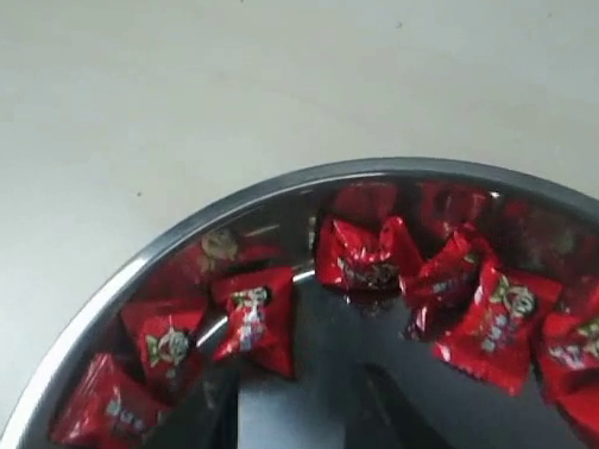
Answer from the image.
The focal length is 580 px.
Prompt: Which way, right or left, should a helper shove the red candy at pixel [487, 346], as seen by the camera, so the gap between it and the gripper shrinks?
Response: Left

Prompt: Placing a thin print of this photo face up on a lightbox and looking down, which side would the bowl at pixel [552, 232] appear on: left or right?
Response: Right

